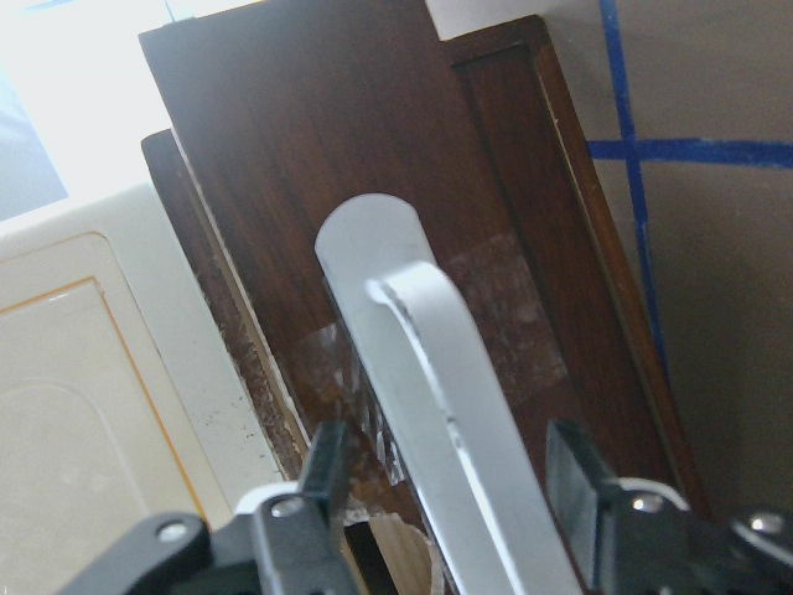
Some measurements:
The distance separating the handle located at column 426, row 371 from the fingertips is 1.6 in.
